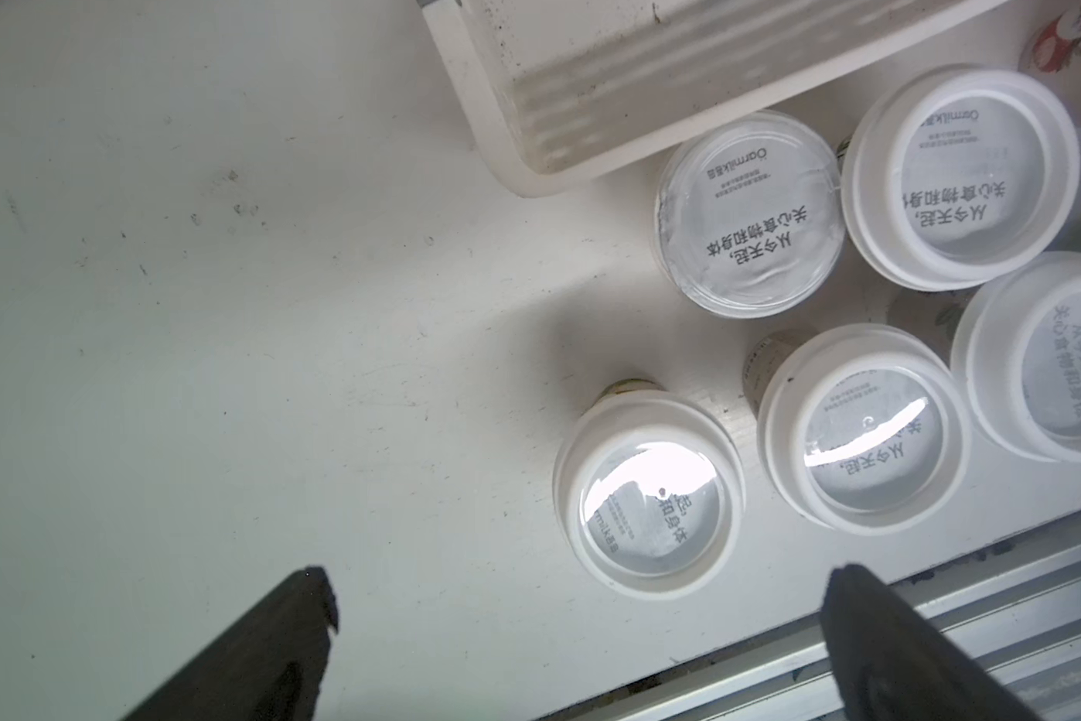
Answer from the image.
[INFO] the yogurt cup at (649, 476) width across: 7.0 centimeters
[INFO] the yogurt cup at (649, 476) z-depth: 18.3 centimeters
